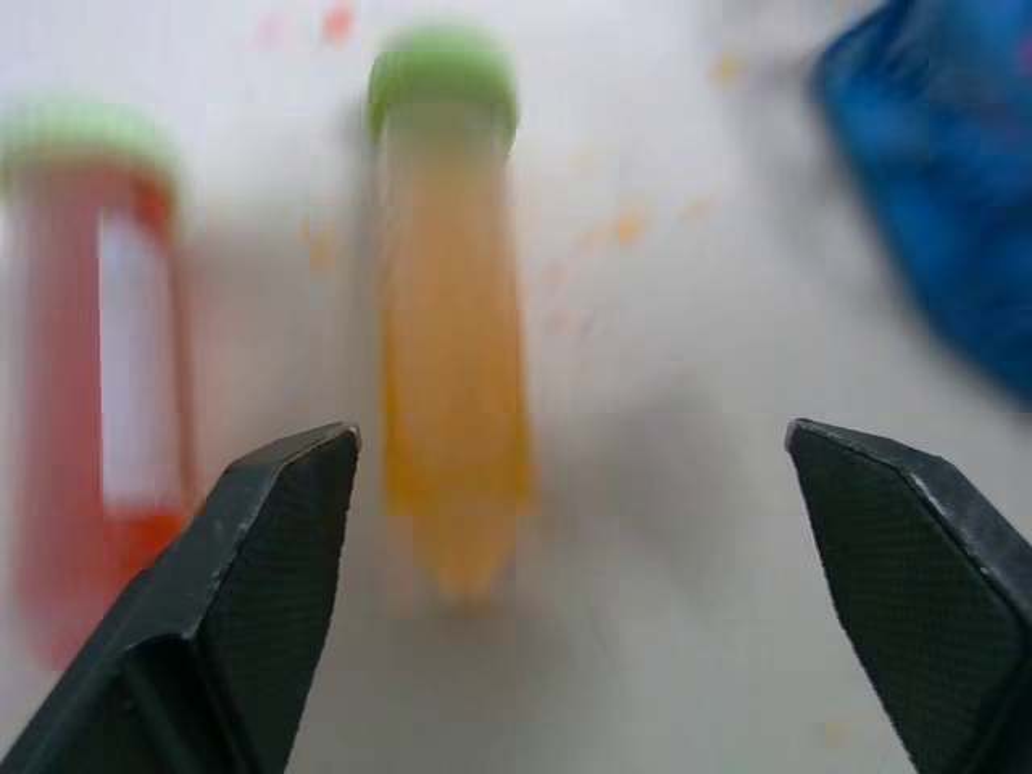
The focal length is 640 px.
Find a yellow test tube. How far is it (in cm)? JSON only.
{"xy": [452, 371], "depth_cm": 13.1}
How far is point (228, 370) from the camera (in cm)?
13.8
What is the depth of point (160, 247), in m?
0.142
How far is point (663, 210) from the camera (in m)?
0.156
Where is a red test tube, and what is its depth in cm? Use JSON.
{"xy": [97, 355], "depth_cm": 12.3}
